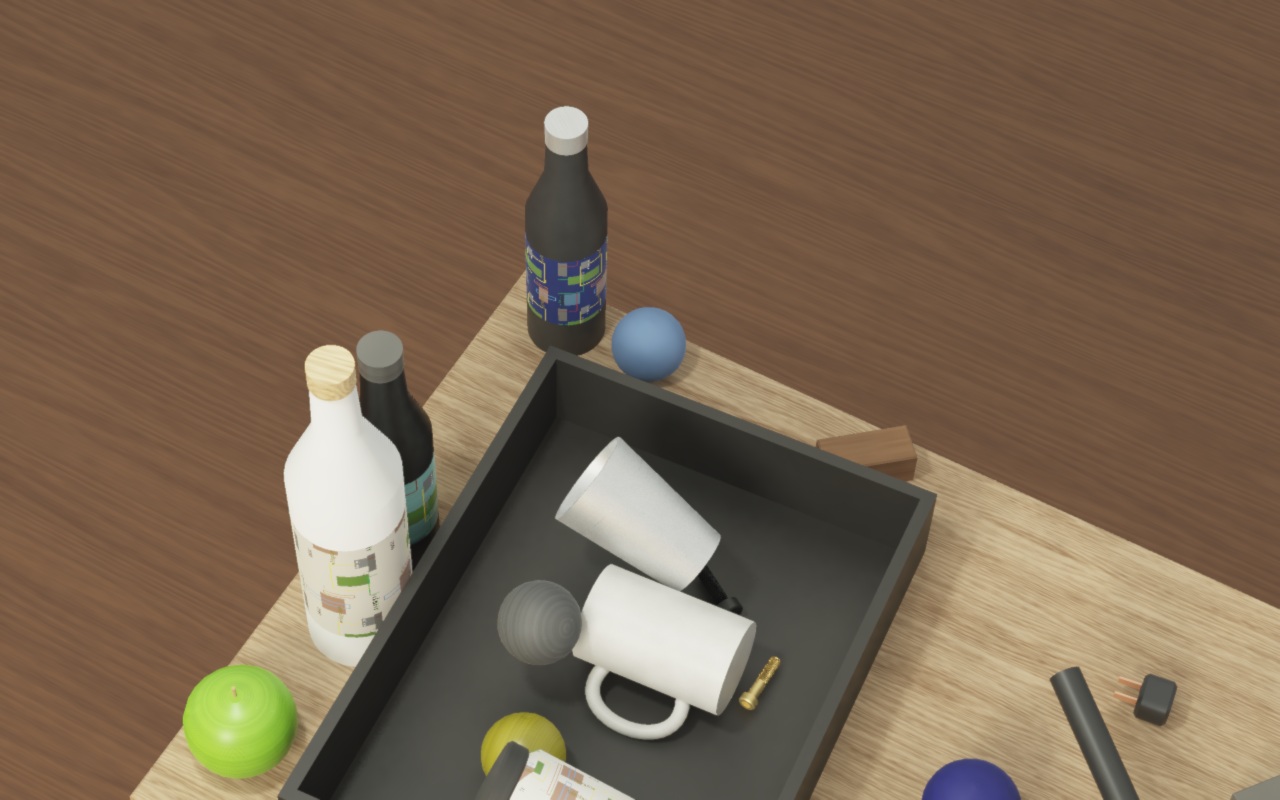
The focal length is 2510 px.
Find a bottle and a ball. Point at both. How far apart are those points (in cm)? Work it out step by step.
Bottle: at (566, 242), depth ≈ 179.8 cm
Ball: at (648, 344), depth ≈ 185.5 cm
Difference in the image plane ≈ 9.3 cm
Depth difference = 185.5 − 179.8 = 5.7 cm
Total distance = √(difference in the image plane² + depth difference²) = √(9.3² + 5.7²) = 10.9 cm
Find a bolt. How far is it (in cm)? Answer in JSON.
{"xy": [719, 592], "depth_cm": 177.0}
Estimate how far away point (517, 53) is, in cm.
337.3
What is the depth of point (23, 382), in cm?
303.6
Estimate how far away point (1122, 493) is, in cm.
297.8
